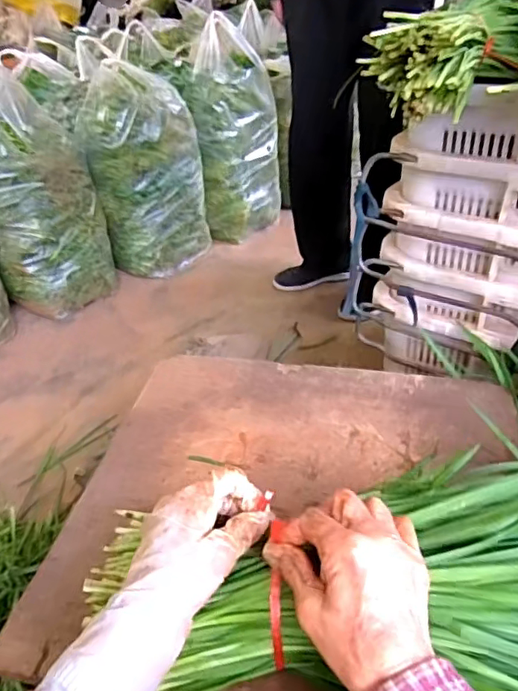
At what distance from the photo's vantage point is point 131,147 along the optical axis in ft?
4.828

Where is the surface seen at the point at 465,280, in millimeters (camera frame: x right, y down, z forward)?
(281, -88, 774)

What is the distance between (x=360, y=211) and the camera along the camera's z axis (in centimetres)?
80.4

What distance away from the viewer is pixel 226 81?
5.301 ft

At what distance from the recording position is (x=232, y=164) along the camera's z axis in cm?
171.2

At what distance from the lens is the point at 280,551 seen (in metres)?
0.368

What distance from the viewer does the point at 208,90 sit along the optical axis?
1.610 m

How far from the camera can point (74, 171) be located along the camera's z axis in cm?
144.2

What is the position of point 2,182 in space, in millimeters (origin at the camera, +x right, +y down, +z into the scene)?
(-609, -387, 1301)

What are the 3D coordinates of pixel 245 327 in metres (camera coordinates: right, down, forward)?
(-0.036, -0.047, 1.468)

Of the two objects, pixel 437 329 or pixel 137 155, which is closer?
pixel 437 329

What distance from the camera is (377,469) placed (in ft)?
1.857

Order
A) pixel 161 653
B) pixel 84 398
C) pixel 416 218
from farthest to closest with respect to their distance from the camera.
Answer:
pixel 84 398 → pixel 416 218 → pixel 161 653

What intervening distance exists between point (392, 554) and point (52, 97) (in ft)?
5.224

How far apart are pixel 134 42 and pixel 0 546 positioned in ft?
6.430

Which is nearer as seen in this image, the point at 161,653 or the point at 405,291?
the point at 161,653

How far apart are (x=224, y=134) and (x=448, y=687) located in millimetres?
1604

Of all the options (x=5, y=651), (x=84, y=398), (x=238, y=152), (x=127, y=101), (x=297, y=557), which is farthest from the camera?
(x=238, y=152)

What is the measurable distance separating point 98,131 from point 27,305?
0.493 m

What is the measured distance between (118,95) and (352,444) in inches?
48.53

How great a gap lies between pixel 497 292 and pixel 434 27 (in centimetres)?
34.7

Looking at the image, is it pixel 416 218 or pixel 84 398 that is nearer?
pixel 416 218

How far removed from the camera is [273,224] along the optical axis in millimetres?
1900
